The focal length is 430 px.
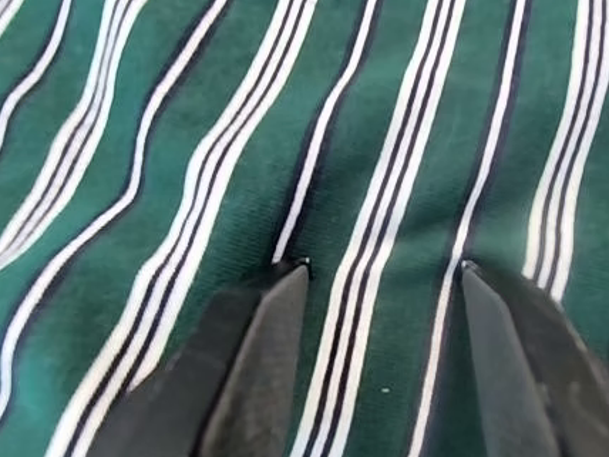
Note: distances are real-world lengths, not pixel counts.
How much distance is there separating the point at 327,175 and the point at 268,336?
4.7 cm

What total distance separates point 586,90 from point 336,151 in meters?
0.066

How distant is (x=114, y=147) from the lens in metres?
0.119

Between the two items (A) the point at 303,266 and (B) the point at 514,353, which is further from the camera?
(A) the point at 303,266

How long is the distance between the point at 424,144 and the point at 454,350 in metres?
0.050

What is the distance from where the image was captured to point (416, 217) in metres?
0.102

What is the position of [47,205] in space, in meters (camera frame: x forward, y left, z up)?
(0.117, 0.062, 0.006)

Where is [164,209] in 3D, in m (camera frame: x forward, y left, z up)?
(0.111, 0.033, 0.004)

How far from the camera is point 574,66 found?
0.103 meters

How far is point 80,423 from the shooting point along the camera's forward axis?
0.094 metres

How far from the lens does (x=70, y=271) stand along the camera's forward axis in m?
0.107

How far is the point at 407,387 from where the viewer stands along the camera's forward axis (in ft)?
0.314

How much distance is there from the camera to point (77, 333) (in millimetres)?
102

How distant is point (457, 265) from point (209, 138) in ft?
0.228

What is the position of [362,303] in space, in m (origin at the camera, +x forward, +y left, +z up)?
(0.102, -0.014, -0.018)

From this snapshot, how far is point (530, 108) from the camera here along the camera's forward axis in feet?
0.336

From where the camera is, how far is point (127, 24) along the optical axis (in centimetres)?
12.6

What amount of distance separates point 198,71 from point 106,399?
0.081 m

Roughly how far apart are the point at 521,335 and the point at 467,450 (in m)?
0.035

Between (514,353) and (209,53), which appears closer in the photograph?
(514,353)
